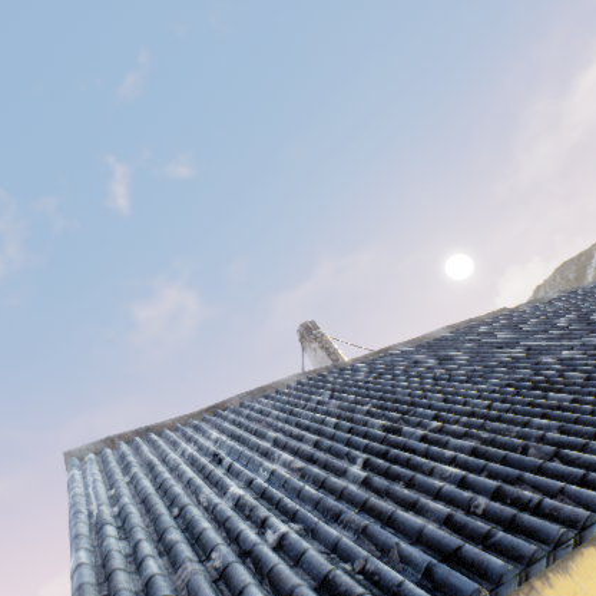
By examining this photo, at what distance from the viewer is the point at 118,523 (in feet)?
10.8

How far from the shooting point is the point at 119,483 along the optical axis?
3982mm

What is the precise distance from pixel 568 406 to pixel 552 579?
1383 mm

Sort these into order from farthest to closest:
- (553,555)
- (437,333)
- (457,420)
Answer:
(437,333) → (457,420) → (553,555)

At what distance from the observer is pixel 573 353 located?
204 inches

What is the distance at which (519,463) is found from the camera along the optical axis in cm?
298

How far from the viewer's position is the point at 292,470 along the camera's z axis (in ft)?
11.9

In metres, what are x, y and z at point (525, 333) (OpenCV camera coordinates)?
(3.09, 0.51, 6.71)

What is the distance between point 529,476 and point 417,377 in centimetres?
285

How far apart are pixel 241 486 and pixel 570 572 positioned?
7.05 ft

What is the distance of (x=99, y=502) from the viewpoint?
3.62 metres

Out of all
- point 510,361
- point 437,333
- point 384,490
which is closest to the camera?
point 384,490

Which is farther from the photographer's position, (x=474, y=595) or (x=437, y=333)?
(x=437, y=333)

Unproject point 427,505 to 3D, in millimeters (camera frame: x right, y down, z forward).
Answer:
(714, 1175, 2646)

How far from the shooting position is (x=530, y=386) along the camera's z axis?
4.36 m

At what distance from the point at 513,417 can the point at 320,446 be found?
152 centimetres

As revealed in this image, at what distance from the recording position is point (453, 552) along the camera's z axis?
2223 millimetres

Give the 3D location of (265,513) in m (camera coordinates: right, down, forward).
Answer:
(-0.22, 1.39, 2.89)

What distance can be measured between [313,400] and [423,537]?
3.21 m

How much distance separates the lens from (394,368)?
625 centimetres

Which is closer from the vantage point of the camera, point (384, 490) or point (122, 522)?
point (384, 490)

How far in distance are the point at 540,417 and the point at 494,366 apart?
5.67 feet

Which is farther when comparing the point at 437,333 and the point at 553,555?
the point at 437,333
